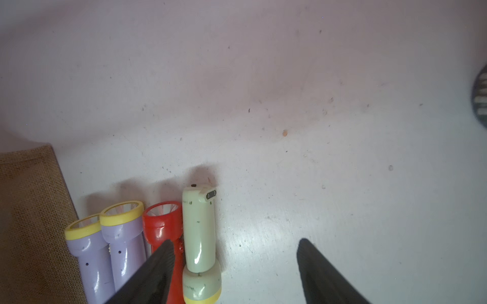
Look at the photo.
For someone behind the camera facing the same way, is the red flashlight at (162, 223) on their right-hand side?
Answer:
no
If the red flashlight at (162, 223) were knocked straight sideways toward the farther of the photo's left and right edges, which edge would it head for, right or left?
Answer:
right
